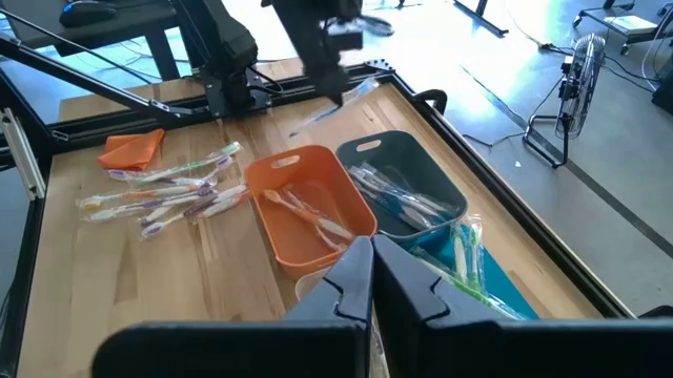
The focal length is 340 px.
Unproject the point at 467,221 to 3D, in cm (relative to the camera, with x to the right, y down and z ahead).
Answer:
(17.3, 4.5, 47.6)

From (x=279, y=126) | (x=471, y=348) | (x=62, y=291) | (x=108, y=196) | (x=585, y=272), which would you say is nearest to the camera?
(x=471, y=348)

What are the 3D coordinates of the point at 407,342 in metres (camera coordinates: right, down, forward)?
(0.013, 0.031, 0.068)

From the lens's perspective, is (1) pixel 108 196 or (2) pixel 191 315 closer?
(2) pixel 191 315

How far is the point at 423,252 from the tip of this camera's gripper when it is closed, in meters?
0.394

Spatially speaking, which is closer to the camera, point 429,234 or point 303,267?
point 303,267

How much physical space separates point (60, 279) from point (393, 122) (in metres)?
0.634

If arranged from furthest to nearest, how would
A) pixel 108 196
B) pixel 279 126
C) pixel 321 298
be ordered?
pixel 279 126
pixel 108 196
pixel 321 298

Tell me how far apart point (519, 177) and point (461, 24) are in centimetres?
190.3

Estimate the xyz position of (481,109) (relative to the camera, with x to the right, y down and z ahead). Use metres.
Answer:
(0.891, -0.514, 2.200)

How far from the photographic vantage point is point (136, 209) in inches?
21.72

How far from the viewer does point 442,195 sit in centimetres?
53.8

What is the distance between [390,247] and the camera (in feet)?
0.309

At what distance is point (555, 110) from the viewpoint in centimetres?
220.3

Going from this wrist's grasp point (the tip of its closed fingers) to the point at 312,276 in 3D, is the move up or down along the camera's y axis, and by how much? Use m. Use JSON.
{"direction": "down", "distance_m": 0.093}

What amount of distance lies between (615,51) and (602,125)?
114.4cm

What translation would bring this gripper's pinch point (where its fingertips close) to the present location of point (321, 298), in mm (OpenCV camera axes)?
(-15, 2, -44)

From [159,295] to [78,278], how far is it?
0.123m

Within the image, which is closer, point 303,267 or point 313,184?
point 303,267

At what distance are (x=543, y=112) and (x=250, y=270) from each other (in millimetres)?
2283

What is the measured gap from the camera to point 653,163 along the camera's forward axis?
1910 mm

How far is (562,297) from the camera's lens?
49.0 centimetres

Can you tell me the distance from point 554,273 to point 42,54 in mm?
860

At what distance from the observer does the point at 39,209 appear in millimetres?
552

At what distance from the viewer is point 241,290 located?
479 millimetres

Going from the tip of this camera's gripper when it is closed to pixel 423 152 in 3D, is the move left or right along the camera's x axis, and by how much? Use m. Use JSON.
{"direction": "right", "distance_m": 0.124}

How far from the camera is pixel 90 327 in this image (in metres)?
0.438
